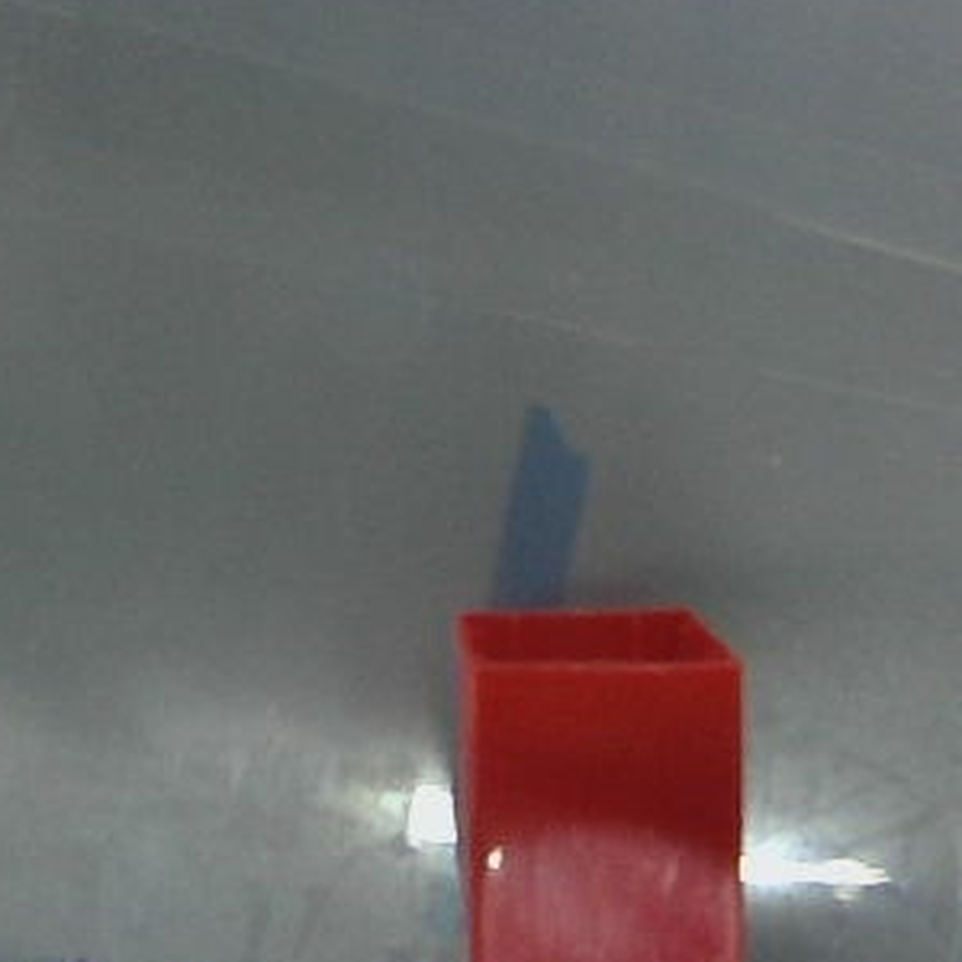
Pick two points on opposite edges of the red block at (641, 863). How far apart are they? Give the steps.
Real size ~ 3.1 cm
Opposite edges: (464, 863), (738, 863)
Apparent size = 738 - 464 = 274 px
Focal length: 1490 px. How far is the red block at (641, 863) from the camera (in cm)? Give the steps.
Depth = focal length * real size / apparent size = 1490 * 3.1 / 274 = 16.9 cm
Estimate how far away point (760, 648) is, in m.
0.202
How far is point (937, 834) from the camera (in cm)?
20.6
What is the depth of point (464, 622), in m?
0.196
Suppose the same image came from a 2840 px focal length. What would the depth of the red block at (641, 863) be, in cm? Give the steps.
Depth = focal length * real size / apparent size = 2840 * 3.1 / 274 = 32.1 cm
